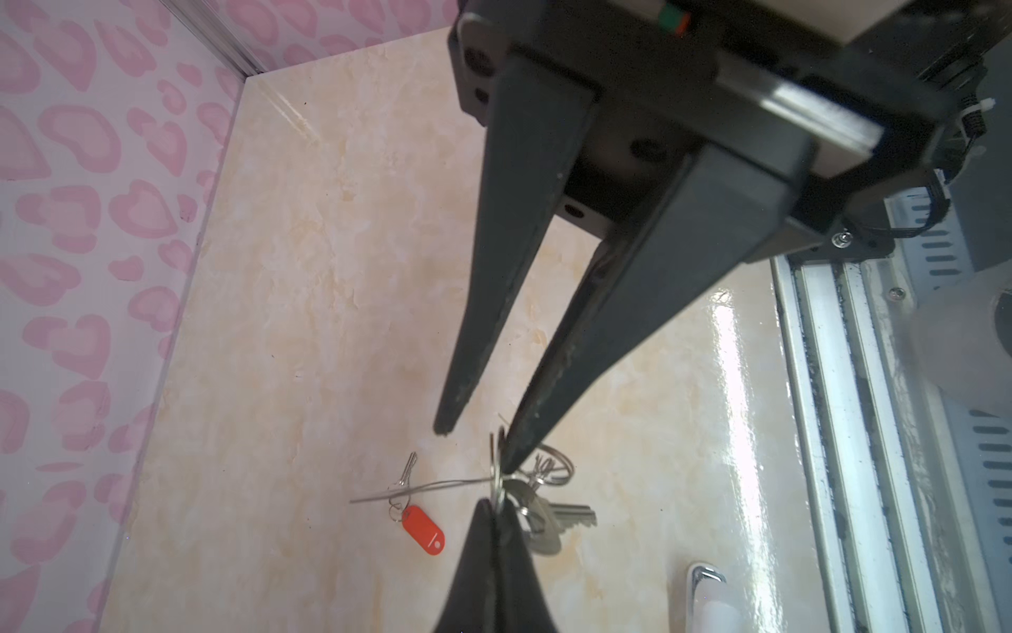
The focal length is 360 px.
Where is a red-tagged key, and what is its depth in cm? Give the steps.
Location: (416, 521)
Edges: (404, 510), (442, 549)
Apparent size = sqrt((442 - 404)^2 + (549 - 510)^2) = 54 px
True size ≈ 4.8 cm
Distance from the camera = focal length * true size / apparent size = 360 * 4.8 / 54 = 32.0 cm
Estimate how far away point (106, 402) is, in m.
0.440
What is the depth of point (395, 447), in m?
0.365
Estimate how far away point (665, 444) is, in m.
0.302
